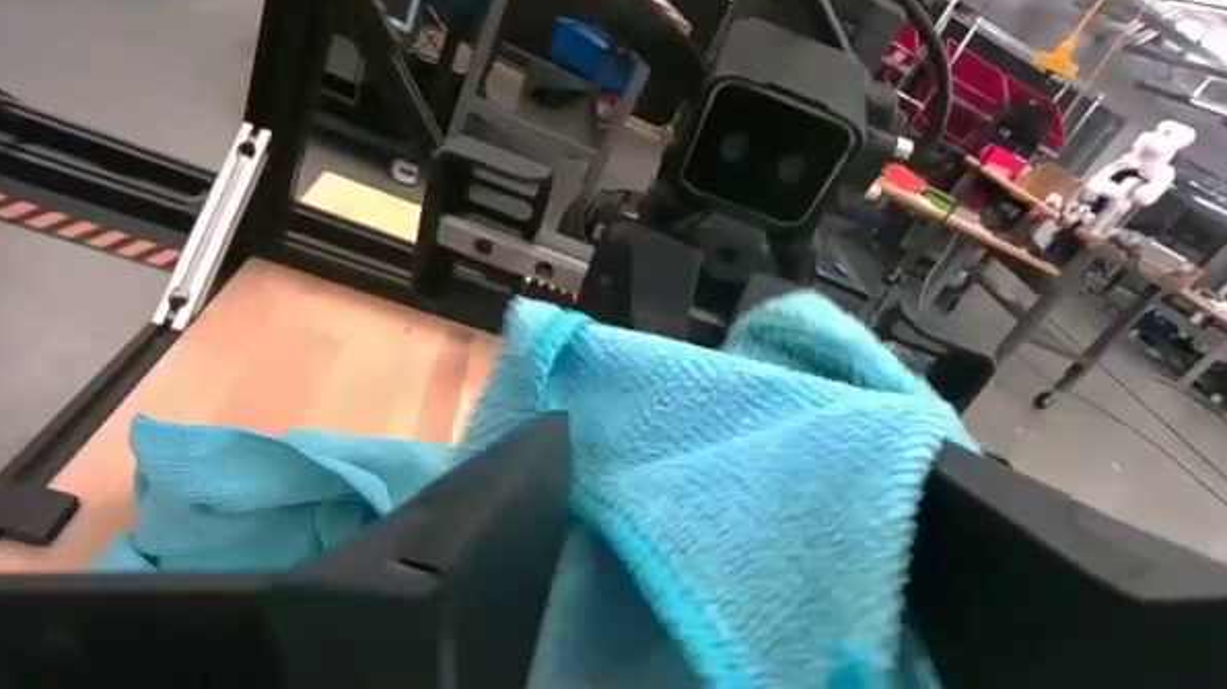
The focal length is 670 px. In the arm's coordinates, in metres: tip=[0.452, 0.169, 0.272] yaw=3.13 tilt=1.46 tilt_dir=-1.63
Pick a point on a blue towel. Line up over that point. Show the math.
Blue towel: pixel (758, 445)
Spot straight below the gripper: below the image
Gap right in the image ≈ 0.000 m
Gap up in the image ≈ -0.013 m (as if seen from straight overhead; perspective puts the point's pixel above the landing spot)
Image right, in the arm's axes = (cos(yaw), sin(yaw)) = (cos(3.13), sin(3.13)) = (-1.000, 0.012)
Image up, in the arm's axes = (-sin(yaw), cos(yaw)) = (-0.012, -1.000)
Move = gap right × image right + gap up × image up = 0.000 × (-1.000, 0.012) + (-0.013) × (-0.012, -1.000) = (0.000, 0.013) m
New position = tip + move = (0.452, 0.169) + (0.000, 0.013) = (0.452, 0.182) m
Length of the move = √(0.000² + 0.013²) = 0.013 m
Already lined up (within 0.02 m)? 0.013 < 0.02, so yes
